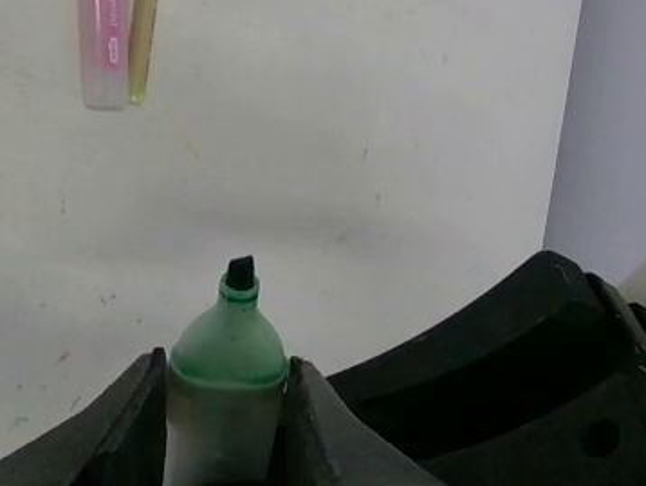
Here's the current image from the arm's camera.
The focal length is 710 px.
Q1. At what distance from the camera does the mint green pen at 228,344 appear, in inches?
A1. It's roughly 5.1 in from the lens.

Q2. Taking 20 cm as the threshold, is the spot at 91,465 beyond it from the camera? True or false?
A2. false

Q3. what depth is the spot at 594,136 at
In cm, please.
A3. The depth is 75.2 cm.

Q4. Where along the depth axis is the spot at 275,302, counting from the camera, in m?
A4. Looks like 0.464 m.

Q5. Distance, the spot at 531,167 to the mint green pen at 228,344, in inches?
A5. The distance is about 24.0 in.

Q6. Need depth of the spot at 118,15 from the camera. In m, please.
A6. The camera is 0.349 m from the spot at 118,15.

